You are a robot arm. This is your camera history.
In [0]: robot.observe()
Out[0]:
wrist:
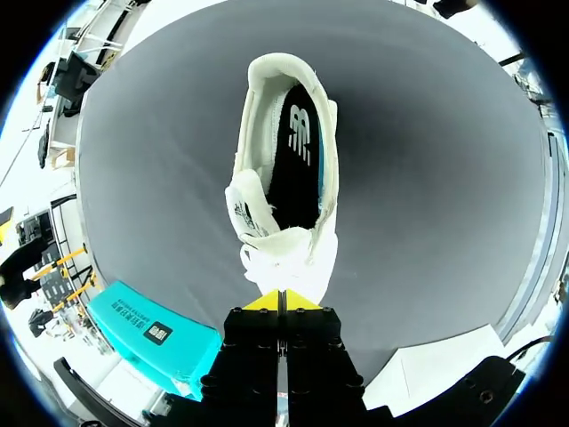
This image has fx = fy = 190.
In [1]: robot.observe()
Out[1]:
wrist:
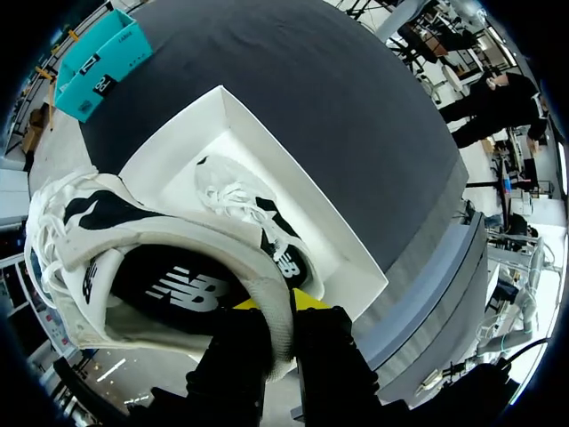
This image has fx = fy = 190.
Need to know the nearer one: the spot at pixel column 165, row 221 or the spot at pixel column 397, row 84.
the spot at pixel column 165, row 221
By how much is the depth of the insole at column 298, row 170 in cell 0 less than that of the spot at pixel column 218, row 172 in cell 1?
9.3 cm
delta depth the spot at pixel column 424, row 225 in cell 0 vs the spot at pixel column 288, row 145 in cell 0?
3.0 cm
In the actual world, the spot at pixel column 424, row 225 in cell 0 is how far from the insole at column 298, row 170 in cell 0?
19.2 cm
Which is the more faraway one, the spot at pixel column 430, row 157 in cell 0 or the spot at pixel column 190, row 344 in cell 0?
the spot at pixel column 190, row 344 in cell 0
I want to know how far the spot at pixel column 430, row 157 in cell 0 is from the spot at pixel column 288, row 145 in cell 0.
19.0 cm
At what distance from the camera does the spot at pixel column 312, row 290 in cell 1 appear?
28.0 cm
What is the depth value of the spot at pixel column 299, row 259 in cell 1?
32.6 cm
